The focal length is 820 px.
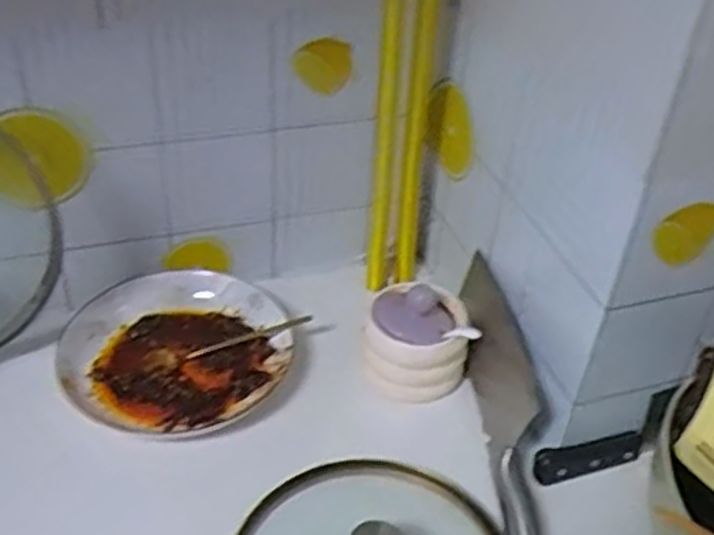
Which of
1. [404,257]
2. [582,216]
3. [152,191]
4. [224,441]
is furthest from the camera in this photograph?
[404,257]

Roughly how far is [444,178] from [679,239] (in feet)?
0.926

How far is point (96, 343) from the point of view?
731mm

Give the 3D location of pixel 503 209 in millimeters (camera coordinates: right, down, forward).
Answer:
(125, -50, 702)

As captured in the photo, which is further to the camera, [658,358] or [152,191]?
[152,191]

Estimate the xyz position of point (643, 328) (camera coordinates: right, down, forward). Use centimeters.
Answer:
(21.1, 4.5, 60.2)

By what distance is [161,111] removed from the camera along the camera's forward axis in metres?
0.686

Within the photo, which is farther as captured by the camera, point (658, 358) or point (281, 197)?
point (281, 197)

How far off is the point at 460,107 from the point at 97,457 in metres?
0.432

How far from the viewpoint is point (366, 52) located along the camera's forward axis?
2.406 feet

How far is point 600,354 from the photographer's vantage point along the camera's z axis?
60.4 centimetres

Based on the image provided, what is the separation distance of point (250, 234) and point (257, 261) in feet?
0.108

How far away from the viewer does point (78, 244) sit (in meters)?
0.736

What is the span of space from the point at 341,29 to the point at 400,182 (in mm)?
151

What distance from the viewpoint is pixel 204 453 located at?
25.61 inches

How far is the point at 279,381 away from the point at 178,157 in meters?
0.214

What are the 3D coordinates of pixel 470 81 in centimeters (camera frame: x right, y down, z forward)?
(10.0, -16.5, 72.6)

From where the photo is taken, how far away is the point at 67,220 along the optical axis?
2.374ft

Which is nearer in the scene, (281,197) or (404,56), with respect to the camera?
(404,56)

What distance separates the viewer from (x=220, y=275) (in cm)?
78.5

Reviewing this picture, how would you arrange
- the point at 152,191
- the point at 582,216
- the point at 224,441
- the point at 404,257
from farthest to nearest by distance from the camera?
the point at 404,257 → the point at 152,191 → the point at 224,441 → the point at 582,216

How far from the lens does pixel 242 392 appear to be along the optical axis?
0.706 m

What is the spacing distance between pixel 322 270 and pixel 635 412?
1.111 ft
